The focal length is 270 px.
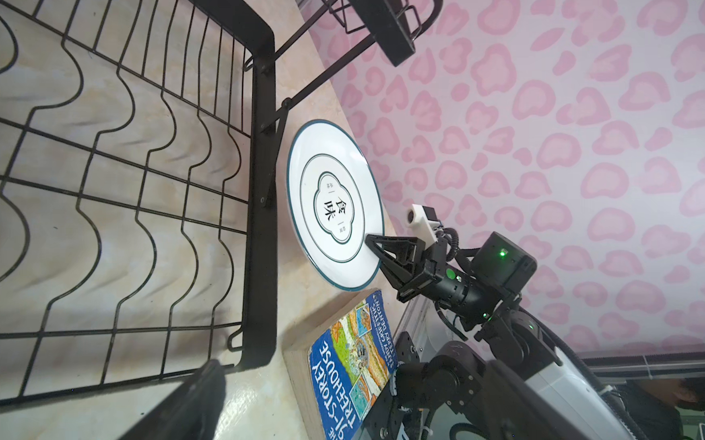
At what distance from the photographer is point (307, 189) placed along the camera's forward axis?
294 millimetres

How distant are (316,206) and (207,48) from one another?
10.08 inches

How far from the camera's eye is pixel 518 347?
1.067 feet

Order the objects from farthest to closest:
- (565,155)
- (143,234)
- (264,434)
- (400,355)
(565,155), (400,355), (264,434), (143,234)

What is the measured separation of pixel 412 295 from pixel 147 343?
12.05 inches

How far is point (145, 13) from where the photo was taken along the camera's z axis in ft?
0.929

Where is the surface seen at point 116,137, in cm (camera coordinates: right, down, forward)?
(-20.5, -6.8, 23.4)

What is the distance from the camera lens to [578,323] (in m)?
0.622

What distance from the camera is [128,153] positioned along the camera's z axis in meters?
0.237

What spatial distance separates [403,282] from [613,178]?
0.482 m

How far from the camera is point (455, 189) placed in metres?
0.652

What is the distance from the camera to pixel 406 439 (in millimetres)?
450

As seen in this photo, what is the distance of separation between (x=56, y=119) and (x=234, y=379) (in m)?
0.253

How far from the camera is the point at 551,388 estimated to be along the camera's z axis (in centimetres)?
30.8

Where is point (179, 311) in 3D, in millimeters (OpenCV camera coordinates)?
(-156, 77, 241)

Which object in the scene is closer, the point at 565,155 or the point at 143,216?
the point at 143,216

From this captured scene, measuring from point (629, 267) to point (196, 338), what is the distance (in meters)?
0.769

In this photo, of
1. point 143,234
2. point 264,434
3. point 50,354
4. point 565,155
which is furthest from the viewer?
point 565,155

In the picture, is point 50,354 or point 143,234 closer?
point 50,354

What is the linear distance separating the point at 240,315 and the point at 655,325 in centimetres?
79.9

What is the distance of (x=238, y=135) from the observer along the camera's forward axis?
1.166ft

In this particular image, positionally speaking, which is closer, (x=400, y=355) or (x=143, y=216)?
(x=143, y=216)

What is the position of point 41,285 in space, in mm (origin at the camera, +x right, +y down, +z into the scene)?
(-208, 41, 178)
